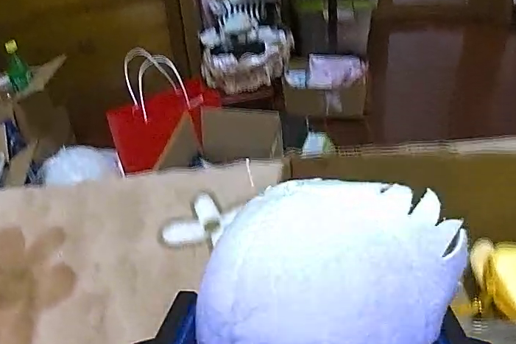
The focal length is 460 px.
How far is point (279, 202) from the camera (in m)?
0.103
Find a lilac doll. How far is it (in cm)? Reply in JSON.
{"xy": [326, 289], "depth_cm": 8.7}
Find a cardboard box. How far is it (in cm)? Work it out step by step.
Position in the image: (232, 133)
Edges: (169, 140), (281, 129)
Size in the image = √((281 − 169)² + (140 − 129)²) = 113 px
True size ≈ 21.2 cm
Depth = focal length × true size ÷ size in the image = 460 × 21.2 ÷ 113 = 86.3 cm
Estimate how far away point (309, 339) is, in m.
0.085
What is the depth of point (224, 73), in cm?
120.5
